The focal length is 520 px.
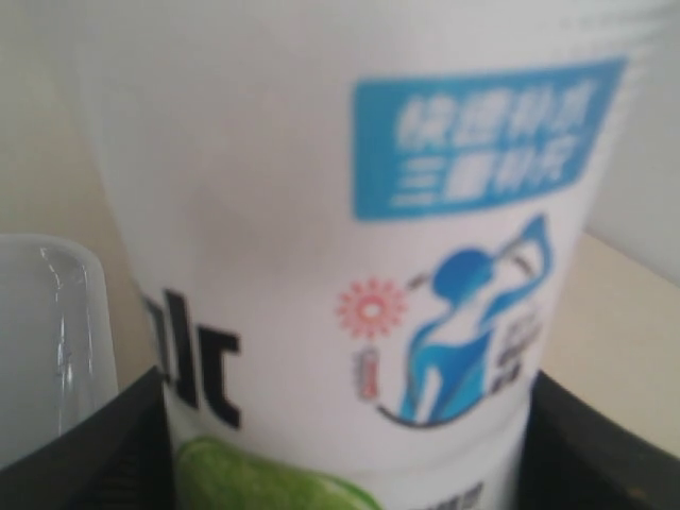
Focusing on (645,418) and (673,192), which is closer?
(645,418)

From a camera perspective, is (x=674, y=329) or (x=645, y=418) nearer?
(x=645, y=418)

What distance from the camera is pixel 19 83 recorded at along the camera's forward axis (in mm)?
373

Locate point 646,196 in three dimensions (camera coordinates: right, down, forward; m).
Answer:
(0.191, -0.024, 0.327)

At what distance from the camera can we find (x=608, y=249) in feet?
1.124

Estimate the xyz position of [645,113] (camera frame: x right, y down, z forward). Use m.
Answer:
(0.183, -0.072, 0.316)

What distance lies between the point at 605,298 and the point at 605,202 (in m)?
0.090

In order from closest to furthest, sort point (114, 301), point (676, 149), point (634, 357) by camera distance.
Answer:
point (114, 301) → point (634, 357) → point (676, 149)

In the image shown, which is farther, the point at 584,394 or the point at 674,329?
the point at 674,329

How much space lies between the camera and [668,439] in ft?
0.664

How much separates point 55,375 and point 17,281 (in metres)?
0.053

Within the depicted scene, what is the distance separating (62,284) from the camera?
0.667 feet

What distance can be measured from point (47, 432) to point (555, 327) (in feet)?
0.697

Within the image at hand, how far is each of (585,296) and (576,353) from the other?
0.056 m

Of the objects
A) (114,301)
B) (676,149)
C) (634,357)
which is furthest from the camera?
(676,149)

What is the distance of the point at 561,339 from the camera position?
0.804 feet

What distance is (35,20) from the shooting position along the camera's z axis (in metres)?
0.508

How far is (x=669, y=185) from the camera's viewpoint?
0.314m

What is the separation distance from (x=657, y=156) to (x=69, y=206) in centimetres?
32.7

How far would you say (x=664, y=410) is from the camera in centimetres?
21.6

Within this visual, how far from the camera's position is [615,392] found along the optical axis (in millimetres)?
220

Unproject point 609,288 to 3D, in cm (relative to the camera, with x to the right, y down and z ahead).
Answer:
(15.3, 3.1, 29.8)

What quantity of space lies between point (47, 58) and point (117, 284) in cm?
31.0
